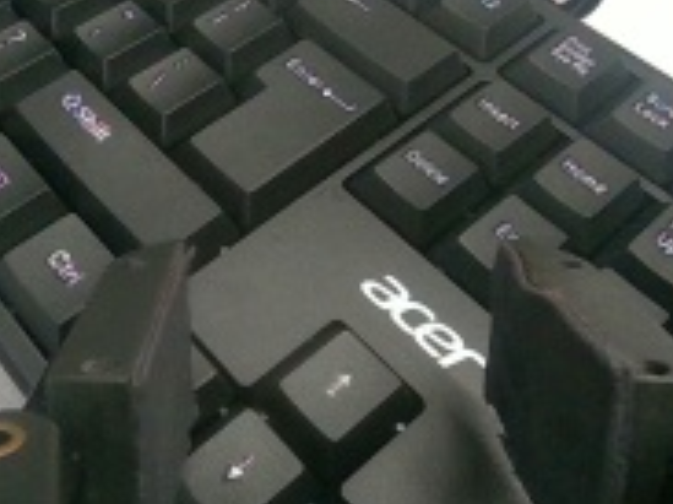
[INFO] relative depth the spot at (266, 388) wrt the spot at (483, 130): -2.4 centimetres
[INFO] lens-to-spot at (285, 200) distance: 13.8 centimetres
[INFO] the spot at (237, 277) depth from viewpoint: 12.9 centimetres
